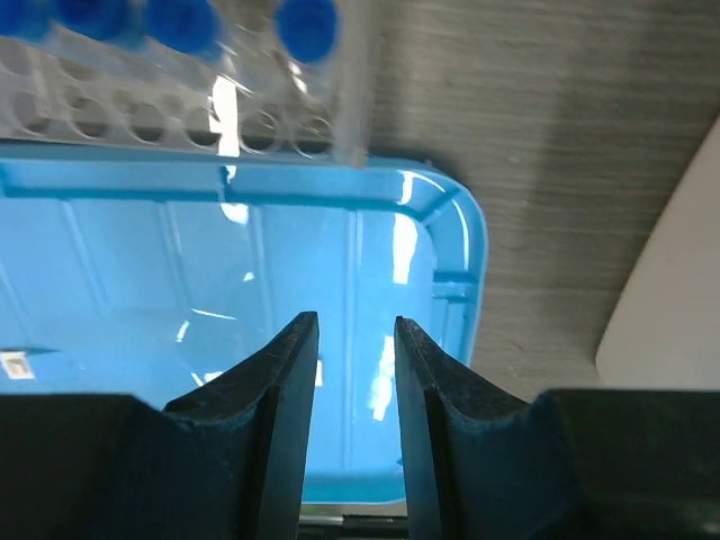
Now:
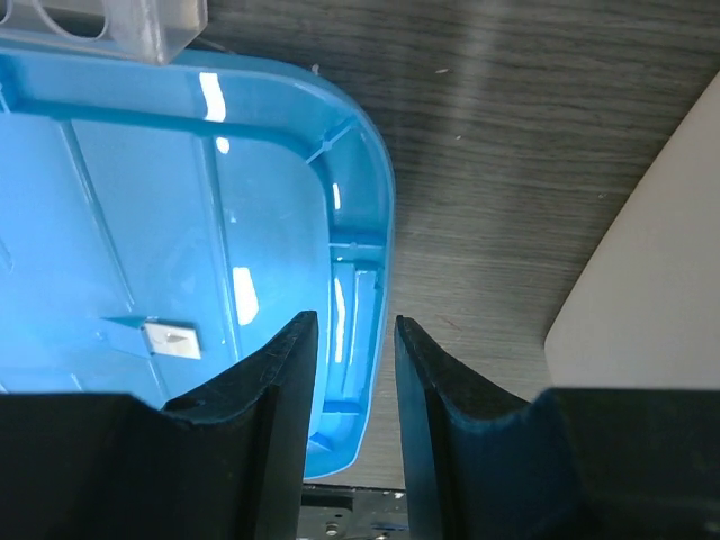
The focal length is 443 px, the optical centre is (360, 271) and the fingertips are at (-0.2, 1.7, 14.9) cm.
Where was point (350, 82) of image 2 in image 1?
[454, 170]
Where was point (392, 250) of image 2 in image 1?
[482, 288]
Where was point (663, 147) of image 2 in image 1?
[669, 200]
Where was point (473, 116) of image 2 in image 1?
[535, 188]
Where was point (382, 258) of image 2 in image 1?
[472, 295]
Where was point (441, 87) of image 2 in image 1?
[514, 170]
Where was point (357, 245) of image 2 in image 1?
[454, 284]
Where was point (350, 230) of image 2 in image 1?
[448, 273]
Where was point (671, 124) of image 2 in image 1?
[672, 184]
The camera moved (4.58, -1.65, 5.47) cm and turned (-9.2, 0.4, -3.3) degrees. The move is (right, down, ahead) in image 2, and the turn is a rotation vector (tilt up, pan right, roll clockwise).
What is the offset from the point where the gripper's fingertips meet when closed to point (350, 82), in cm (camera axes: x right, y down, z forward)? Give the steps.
Match in image 1: (454, 170)
Lens distortion: small
Without the rotation = (454, 170) rotated by (9.2, -0.4, 3.3) degrees = (463, 98)
Shift in x = 463 - 350 = 113 px
Pixels from centre = 463 - 360 = 103 px
Depth = (focal length * move right - pixels from centre * move ahead) / shift = (443 * 4.58 - 103 * 5.47) / 113 = (2028.94 - 563.41) / 113 = 1465.53 / 113 = 13.0 cm
Right of the camera = (x - centre x) * depth / focal length = (350 - 360) * 13.0 / 443 = -0.3 cm
Down from the camera = (y - centre y) * depth / focal length = (82 - 271) * 13.0 / 443 = -5.5 cm
From the fingertips = (right, down, depth) - fingertips = (-0.3, -5.5, 13.0) - (-0.2, 1.7, 14.9) = (-0.1, -7.2, -1.9) cm
Between the fingers? no
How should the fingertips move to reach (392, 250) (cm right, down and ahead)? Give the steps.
Match in image 1: (482, 288)
Lens distortion: small
Without the rotation = (482, 288) rotated by (9.2, -0.4, 3.3) degrees = (480, 224)
Shift in x = 480 - 392 = 88 px
Pixels from centre = 480 - 360 = 120 px
Depth = (focal length * move right - pixels from centre * move ahead) / shift = (443 * 4.58 - 120 * 5.47) / 88 = (2028.94 - 656.4) / 88 = 1372.54 / 88 = 15.6 cm
Right of the camera = (x - centre x) * depth / focal length = (392 - 360) * 15.6 / 443 = 1.1 cm
Down from the camera = (y - centre y) * depth / focal length = (250 - 271) * 15.6 / 443 = -0.7 cm
From the fingertips = (right, down, depth) - fingertips = (1.1, -0.7, 15.6) - (-0.2, 1.7, 14.9) = (1.3, -2.4, 0.7) cm
Between the fingers? no
